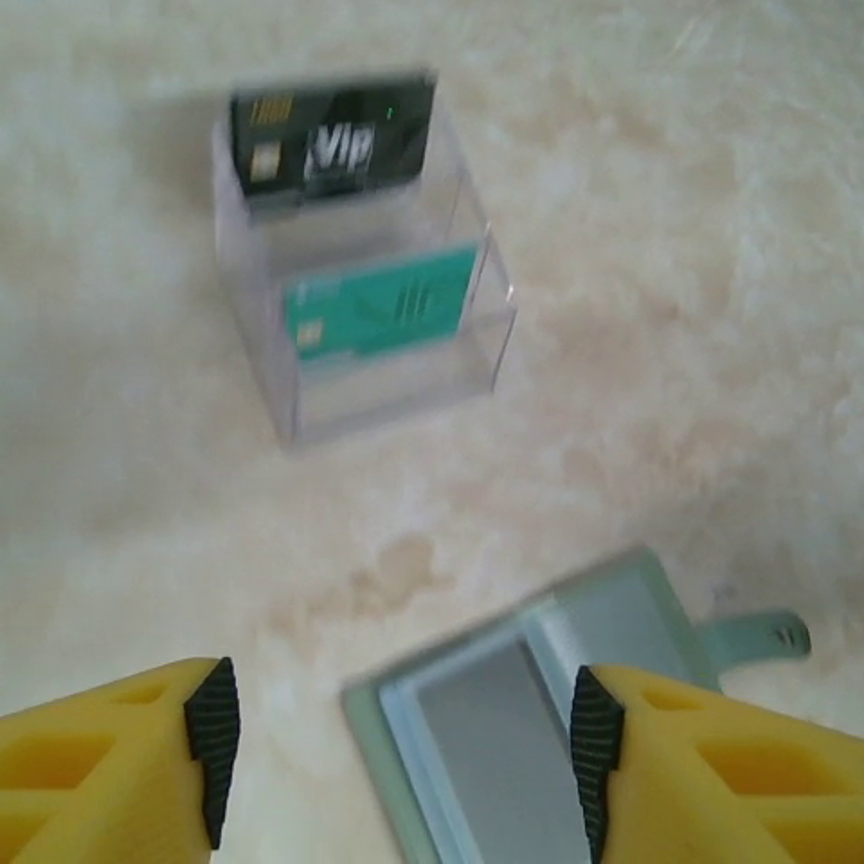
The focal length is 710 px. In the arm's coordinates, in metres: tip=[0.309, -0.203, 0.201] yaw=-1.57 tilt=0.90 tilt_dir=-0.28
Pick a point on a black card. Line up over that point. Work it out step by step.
Black card: at (332, 141)
Where the gripper would land: (236, 721)
Offset right in the picture ≈ 0.011 m
Offset up in the picture ≈ 0.220 m
Picture right, in the arm's axes = (cos(yaw), sin(yaw)) = (cos(-1.57), sin(-1.57)) = (0.001, -1.000)
Picture up, in the arm's axes = (-sin(yaw), cos(yaw)) = (1.000, 0.001)
Move = offset right × picture right + offset up × picture up = 0.011 × (0.001, -1.000) + 0.220 × (1.000, 0.001) = (0.220, -0.011) m
New position = tip + move = (0.309, -0.203) + (0.220, -0.011) = (0.529, -0.214) m
Distance to move = √(0.220² + (-0.011)²) = 0.220 m
Lined up before the move (within 0.02 m)? 0.220 ≥ 0.02, so no
